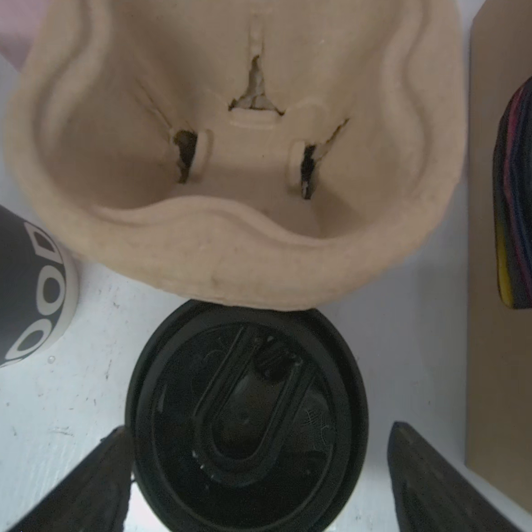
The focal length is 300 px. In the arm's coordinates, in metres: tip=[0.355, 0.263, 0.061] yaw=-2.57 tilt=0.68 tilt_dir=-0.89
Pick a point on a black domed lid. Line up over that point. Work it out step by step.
Black domed lid: at (249, 412)
Going straight down, the gripper lands at: (247, 431)
Gap right in the image: about 0.001 m
Gap up in the image: about 0.005 m
Image right, in the arm's axes = (cos(yaw), sin(yaw)) = (cos(-2.57), sin(-2.57)) = (-0.841, -0.541)
Image up, in the arm's axes = (-sin(yaw), cos(yaw)) = (0.541, -0.841)
Move = gap right * image right + gap up * image up = 0.001 * (-0.841, -0.541) + 0.005 * (0.541, -0.841) = (0.002, -0.005) m
Goal = tip + move = (0.355, 0.263) + (0.002, -0.005) = (0.357, 0.258) m
Length of the move = sqrt(0.002^2 + (-0.005)^2) = 0.005 m
Lined up to begin with (within 0.02 m)? 0.005 < 0.02, so yes
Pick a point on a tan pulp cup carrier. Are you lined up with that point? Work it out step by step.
Tan pulp cup carrier: at (233, 129)
Going straight down, the gripper lands at: (247, 431)
Gap right in the image: about -0.003 m
Gap up in the image: about 0.104 m
Image right, in the arm's axes = (cos(yaw), sin(yaw)) = (cos(-2.57), sin(-2.57)) = (-0.841, -0.541)
Image up, in the arm's axes = (-sin(yaw), cos(yaw)) = (0.541, -0.841)
Move = gap right * image right + gap up * image up = -0.003 * (-0.841, -0.541) + 0.104 * (0.541, -0.841) = (0.059, -0.086) m
Goal = tip + move = (0.355, 0.263) + (0.059, -0.086) = (0.414, 0.177) m
Length of the move = sqrt(0.059^2 + (-0.086)^2) = 0.104 m
Lined up (within 0.02 m)? 0.104 >= 0.02, so no
